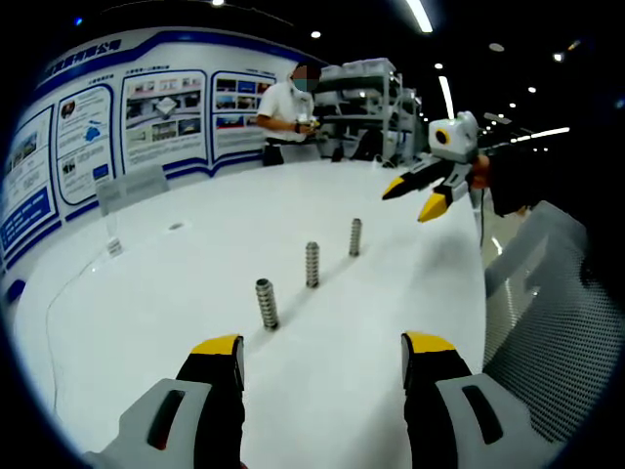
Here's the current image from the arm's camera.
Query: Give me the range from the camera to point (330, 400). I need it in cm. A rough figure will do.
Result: 13 centimetres
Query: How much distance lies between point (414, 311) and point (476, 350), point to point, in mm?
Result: 91 millimetres
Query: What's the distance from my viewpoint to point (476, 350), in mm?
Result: 147 millimetres
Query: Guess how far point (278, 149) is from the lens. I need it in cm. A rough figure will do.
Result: 145 centimetres
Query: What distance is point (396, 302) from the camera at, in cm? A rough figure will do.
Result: 22 centimetres
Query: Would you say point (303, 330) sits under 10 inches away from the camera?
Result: yes
